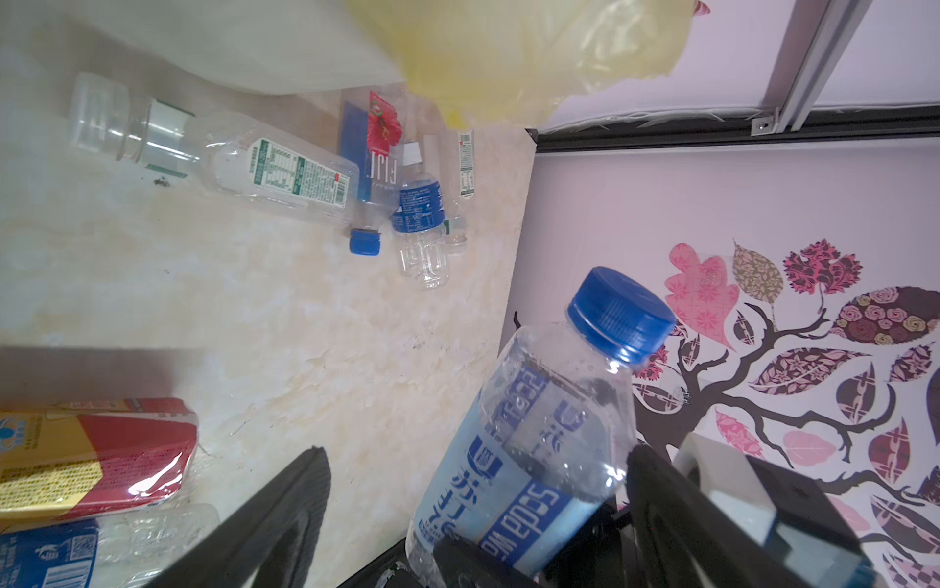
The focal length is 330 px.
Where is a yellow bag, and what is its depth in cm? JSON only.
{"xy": [494, 58], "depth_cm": 8.6}
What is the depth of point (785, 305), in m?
0.526
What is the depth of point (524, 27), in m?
0.075
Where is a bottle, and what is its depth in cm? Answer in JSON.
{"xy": [246, 160], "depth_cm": 22.3}
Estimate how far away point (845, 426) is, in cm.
47.6
